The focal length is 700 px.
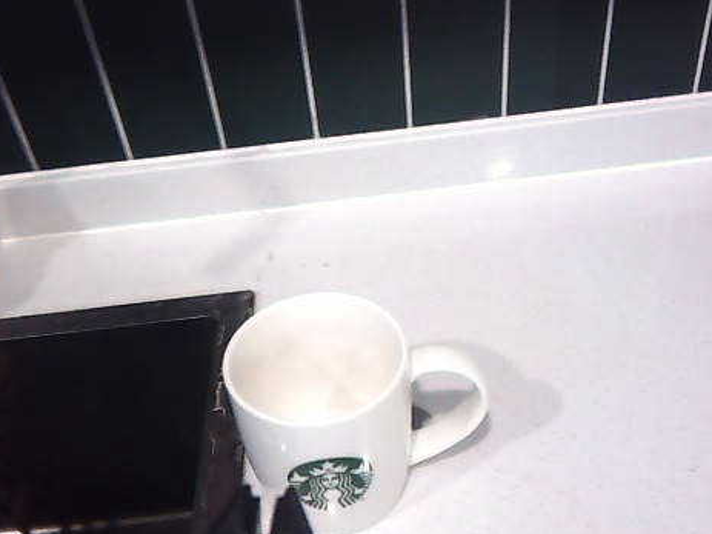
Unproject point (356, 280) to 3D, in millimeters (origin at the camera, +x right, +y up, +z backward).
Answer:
(0, -10, -511)

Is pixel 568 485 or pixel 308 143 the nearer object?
pixel 568 485

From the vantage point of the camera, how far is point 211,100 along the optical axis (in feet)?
1.783

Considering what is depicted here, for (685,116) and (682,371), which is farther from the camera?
(685,116)

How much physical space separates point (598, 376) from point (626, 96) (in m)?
0.263

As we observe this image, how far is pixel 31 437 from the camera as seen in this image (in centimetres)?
53.3

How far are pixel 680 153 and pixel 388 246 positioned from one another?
0.858 feet

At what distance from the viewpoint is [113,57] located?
517 mm

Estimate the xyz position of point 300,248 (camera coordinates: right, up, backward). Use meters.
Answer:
(-0.044, 0.015, -0.548)

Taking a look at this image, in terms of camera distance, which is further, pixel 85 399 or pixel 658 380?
pixel 85 399

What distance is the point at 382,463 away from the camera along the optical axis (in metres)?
0.328

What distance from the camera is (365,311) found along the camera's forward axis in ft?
1.155

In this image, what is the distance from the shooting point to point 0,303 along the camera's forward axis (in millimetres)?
524

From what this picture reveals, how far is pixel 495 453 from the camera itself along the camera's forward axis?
15.11 inches

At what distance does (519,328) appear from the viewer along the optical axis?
45.7cm

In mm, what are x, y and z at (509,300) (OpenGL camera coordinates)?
(105, -23, -480)

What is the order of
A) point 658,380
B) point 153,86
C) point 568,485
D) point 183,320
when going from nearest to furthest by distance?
point 568,485
point 658,380
point 183,320
point 153,86

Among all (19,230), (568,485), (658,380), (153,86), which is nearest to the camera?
(568,485)

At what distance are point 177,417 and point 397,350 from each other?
0.262 metres

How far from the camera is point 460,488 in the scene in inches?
14.50

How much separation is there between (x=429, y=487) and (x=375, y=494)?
4.4cm

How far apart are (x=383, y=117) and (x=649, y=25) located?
0.212 metres

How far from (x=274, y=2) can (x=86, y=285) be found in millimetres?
255
